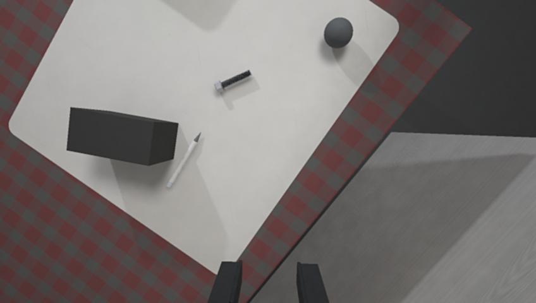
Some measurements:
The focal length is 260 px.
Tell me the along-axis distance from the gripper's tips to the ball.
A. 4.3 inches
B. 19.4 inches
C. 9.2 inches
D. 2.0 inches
C. 9.2 inches

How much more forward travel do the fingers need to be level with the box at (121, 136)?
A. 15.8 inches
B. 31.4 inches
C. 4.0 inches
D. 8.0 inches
D. 8.0 inches

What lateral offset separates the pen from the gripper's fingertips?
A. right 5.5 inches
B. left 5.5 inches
B. left 5.5 inches

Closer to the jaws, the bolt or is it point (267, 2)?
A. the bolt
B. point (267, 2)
A. the bolt

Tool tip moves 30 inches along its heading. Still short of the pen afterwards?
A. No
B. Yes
A. No

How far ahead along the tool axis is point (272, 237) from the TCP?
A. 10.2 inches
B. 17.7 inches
A. 10.2 inches

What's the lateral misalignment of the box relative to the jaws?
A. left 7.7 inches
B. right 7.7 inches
A. left 7.7 inches

